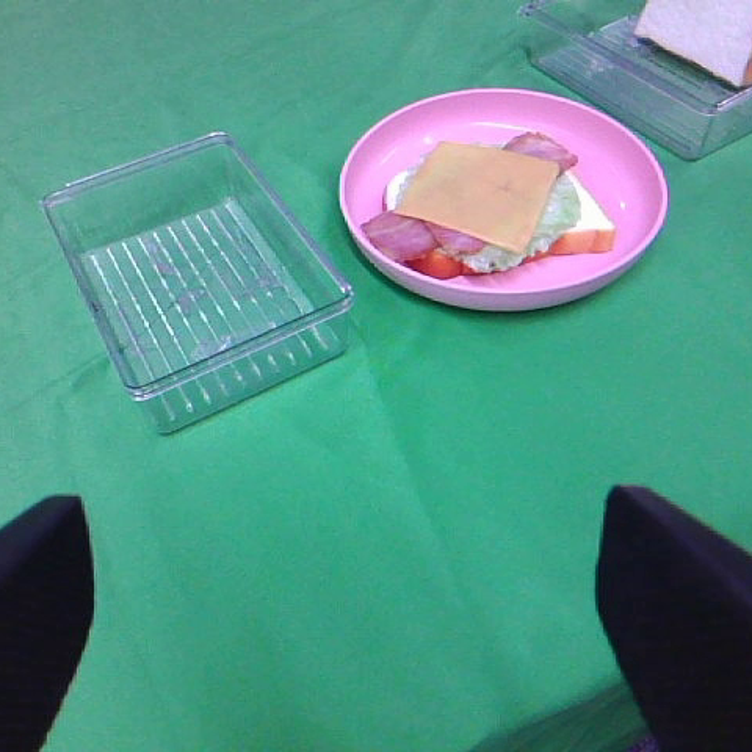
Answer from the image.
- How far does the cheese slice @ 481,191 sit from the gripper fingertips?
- 0.412 m
